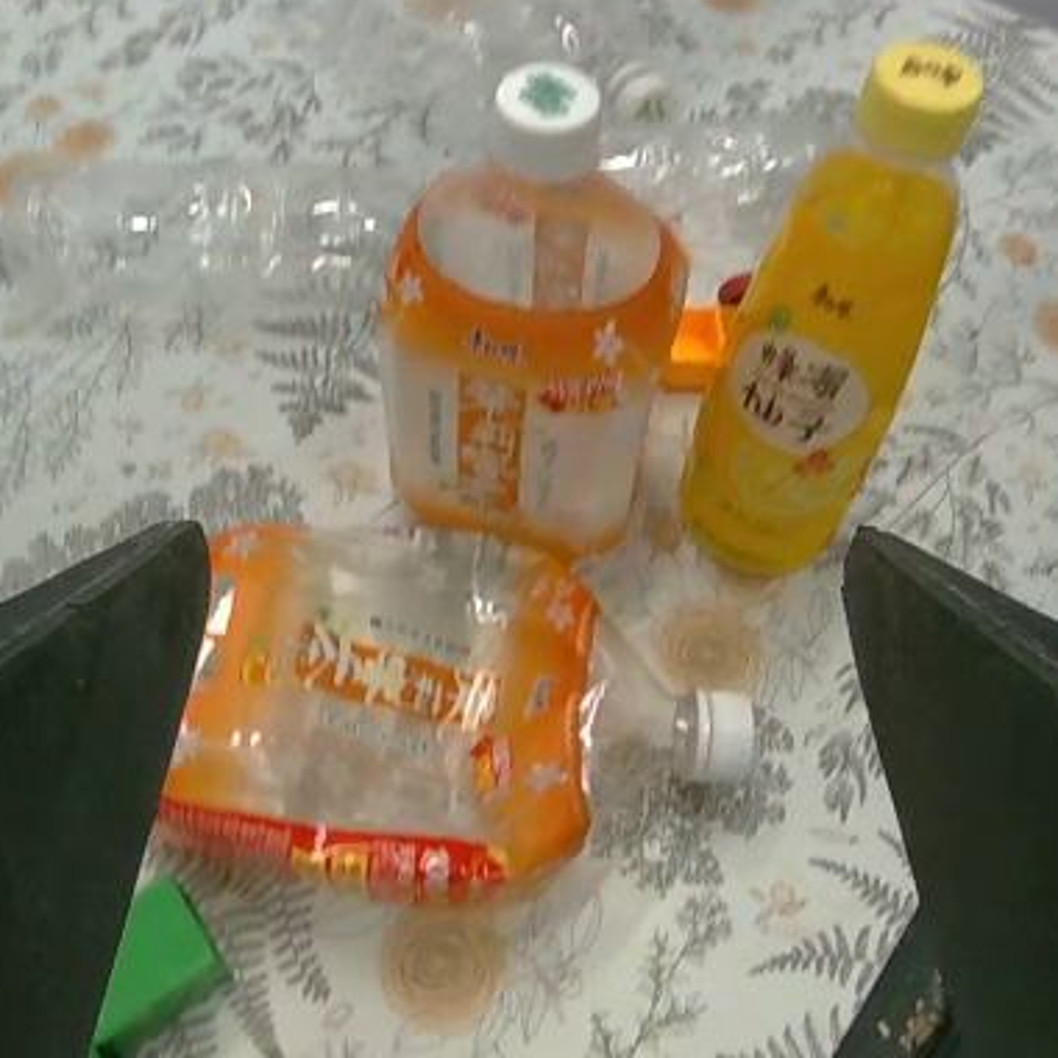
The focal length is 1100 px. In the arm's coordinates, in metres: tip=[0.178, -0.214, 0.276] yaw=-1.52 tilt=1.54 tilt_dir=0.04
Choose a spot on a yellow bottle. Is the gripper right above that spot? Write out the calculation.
Yellow bottle: at (833, 313)
Going straight down, the gripper lands at: (480, 965)
Error right in the image ≈ 0.097 m
Error up in the image ≈ 0.149 m
Image right, in the arm's axes = (cos(yaw), sin(yaw)) = (cos(-1.52), sin(-1.52)) = (0.051, -0.999)
Image up, in the arm's axes = (-sin(yaw), cos(yaw)) = (0.999, 0.051)
Move = error right * image right + error up * image up = 0.097 * (0.051, -0.999) + 0.149 * (0.999, 0.051) = (0.154, -0.089) m
Goal = tip + move = (0.178, -0.214) + (0.154, -0.089) = (0.332, -0.303) m
Length of the move = sqrt(0.154^2 + (-0.089)^2) = 0.178 m
Lined up (within 0.02 m)? 0.178 >= 0.02, so no
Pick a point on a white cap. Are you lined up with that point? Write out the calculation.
White cap: at (549, 104)
Going straight down, the gripper lands at: (480, 965)
Error right in the image ≈ 0.008 m
Error up in the image ≈ 0.172 m
Image right, in the arm's axes = (cos(yaw), sin(yaw)) = (cos(-1.52), sin(-1.52)) = (0.051, -0.999)
Image up, in the arm's axes = (-sin(yaw), cos(yaw)) = (0.999, 0.051)
Move = error right * image right + error up * image up = 0.008 * (0.051, -0.999) + 0.172 * (0.999, 0.051) = (0.172, 0.001) m
Goal = tip + move = (0.178, -0.214) + (0.172, 0.001) = (0.350, -0.213) m
Length of the move = sqrt(0.172^2 + 0.001^2) = 0.172 m
Lined up (within 0.02 m)? 0.172 >= 0.02, so no
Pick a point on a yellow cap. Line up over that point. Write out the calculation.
Yellow cap: at (922, 93)
Going straight down, the gripper lands at: (480, 965)
Error right in the image ≈ 0.102 m
Error up in the image ≈ 0.162 m
Image right, in the arm's axes = (cos(yaw), sin(yaw)) = (cos(-1.52), sin(-1.52)) = (0.051, -0.999)
Image up, in the arm's axes = (-sin(yaw), cos(yaw)) = (0.999, 0.051)
Move = error right * image right + error up * image up = 0.102 * (0.051, -0.999) + 0.162 * (0.999, 0.051) = (0.167, -0.094) m
Goal = tip + move = (0.178, -0.214) + (0.167, -0.094) = (0.345, -0.308) m
Length of the move = sqrt(0.167^2 + (-0.094)^2) = 0.192 m
Lined up already (within 0.02 m)? 0.192 >= 0.02, so no
